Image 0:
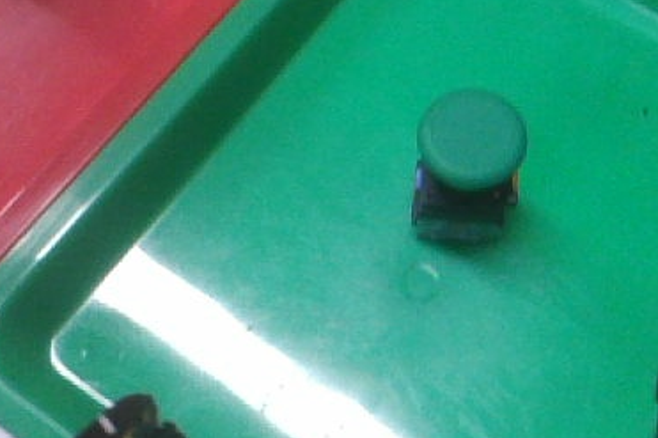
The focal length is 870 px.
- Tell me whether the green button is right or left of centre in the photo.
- Right.
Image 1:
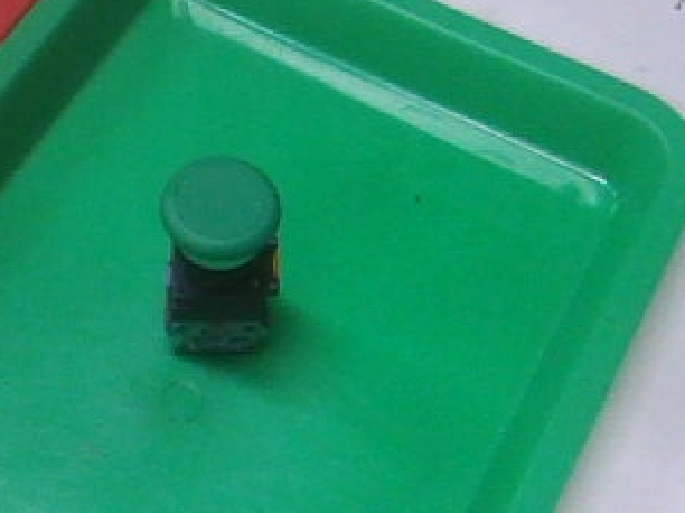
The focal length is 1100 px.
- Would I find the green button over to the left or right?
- Left.
